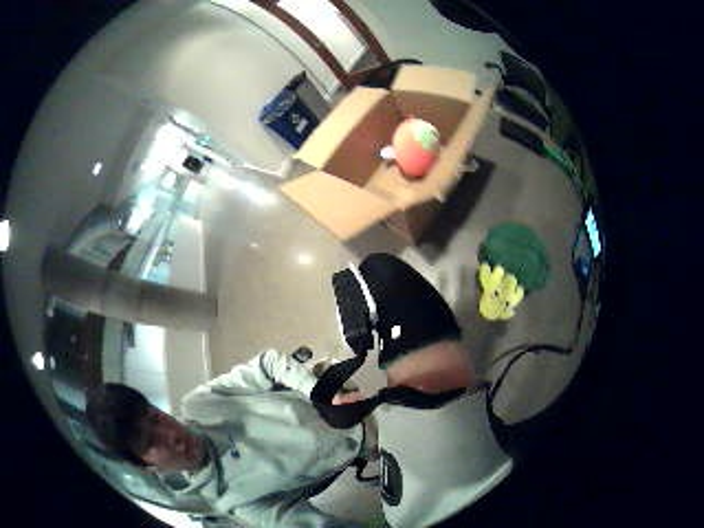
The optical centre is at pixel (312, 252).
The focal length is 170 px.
Operator: Pixel (460, 302) closer than 0.4 feet to the lens? (Y/N)
Robot: N
Operator: How far does pixel (298, 273) lie from the point of view of this shot? A rough figure will do.
Robot: Roughly 5 feet
Operator: How far off is pixel (289, 273) from whoever took this picture? A rough figure will do.
Robot: Roughly 5 feet
